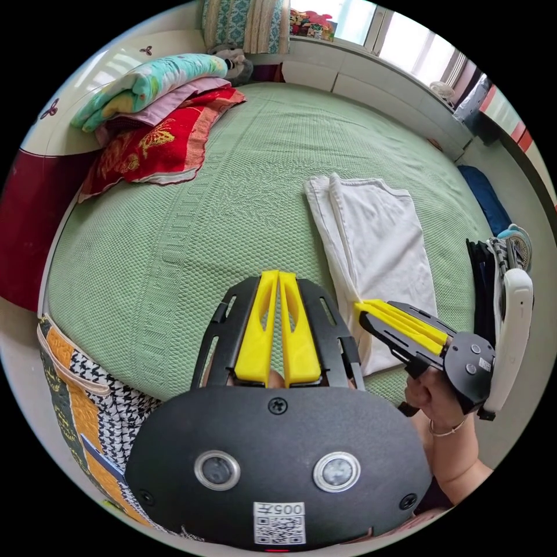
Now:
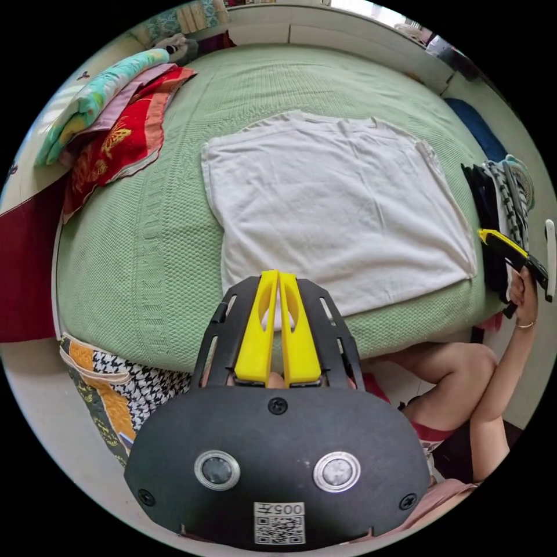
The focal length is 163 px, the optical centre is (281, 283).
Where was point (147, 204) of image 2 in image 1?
[173, 224]
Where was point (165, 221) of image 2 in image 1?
[190, 250]
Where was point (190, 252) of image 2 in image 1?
[211, 291]
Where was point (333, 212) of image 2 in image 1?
[354, 283]
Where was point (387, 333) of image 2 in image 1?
[381, 396]
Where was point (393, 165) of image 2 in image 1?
[409, 242]
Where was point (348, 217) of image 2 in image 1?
[366, 290]
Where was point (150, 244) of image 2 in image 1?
[167, 268]
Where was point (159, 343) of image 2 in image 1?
[154, 372]
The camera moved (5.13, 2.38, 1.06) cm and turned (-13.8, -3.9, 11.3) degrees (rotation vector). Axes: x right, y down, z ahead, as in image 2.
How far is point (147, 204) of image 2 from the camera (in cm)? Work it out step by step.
In image 1: (173, 224)
Lens distortion: too large to triangulate
Depth by eye: about 23.4 cm
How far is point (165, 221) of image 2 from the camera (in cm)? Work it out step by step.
In image 1: (190, 250)
Lens distortion: too large to triangulate
Depth by eye: about 23.2 cm
